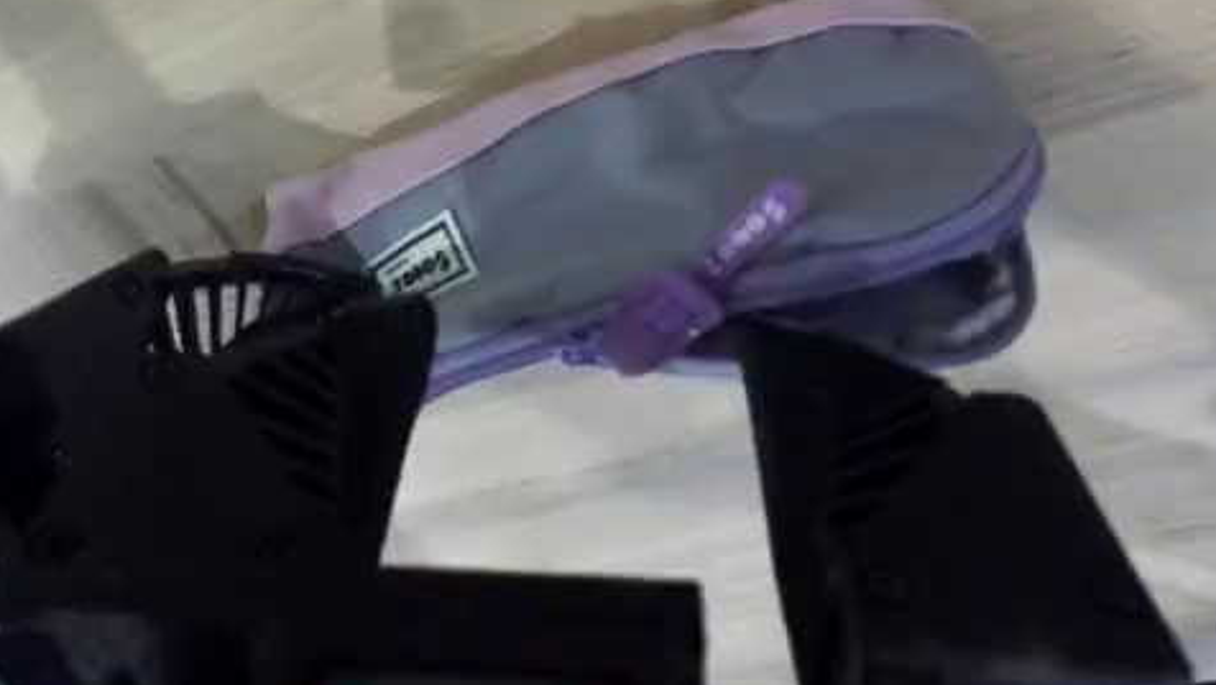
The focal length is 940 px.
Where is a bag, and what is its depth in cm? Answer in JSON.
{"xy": [780, 167], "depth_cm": 21.2}
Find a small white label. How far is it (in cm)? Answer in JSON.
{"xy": [422, 267], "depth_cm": 25.3}
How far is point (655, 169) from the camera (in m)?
0.22
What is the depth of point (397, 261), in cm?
25.8
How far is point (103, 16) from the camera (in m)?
0.28
